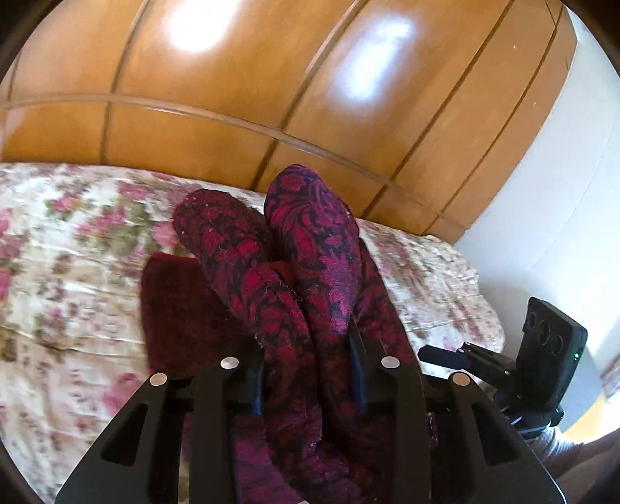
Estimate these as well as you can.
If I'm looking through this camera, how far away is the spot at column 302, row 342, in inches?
3.8 inches
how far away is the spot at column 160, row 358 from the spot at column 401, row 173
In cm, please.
76.8 centimeters
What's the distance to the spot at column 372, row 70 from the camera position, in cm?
42.1 centimeters
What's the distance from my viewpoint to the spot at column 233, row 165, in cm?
50.6 centimeters
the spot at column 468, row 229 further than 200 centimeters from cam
No
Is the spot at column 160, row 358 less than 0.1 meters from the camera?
No
